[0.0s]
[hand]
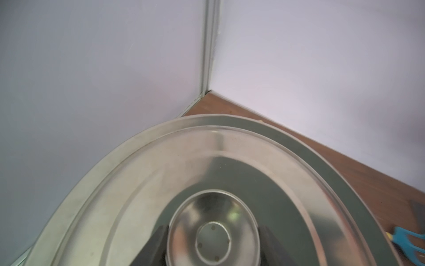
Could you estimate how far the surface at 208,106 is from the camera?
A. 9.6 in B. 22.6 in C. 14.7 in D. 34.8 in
B. 22.6 in
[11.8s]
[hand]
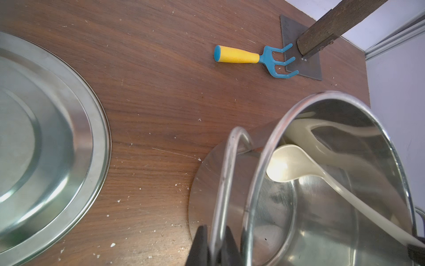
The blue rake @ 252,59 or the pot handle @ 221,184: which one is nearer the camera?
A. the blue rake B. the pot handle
B. the pot handle
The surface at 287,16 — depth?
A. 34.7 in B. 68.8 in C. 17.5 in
C. 17.5 in
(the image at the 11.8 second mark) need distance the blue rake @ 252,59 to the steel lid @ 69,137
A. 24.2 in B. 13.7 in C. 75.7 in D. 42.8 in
B. 13.7 in
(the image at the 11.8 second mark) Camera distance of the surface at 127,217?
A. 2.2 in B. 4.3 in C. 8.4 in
C. 8.4 in
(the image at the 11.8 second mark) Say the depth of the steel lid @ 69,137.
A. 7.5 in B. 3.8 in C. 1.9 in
A. 7.5 in
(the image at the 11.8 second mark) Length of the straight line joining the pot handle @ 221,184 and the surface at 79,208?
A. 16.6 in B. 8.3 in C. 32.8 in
B. 8.3 in
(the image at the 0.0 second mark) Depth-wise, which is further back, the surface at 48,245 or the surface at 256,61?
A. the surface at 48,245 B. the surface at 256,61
B. the surface at 256,61
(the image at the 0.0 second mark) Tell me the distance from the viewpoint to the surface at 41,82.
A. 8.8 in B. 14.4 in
A. 8.8 in
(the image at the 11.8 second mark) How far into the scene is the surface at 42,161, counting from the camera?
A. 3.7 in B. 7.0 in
B. 7.0 in
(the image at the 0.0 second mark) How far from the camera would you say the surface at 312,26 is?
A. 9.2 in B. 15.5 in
B. 15.5 in
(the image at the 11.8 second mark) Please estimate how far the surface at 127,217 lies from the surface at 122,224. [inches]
0.4 in
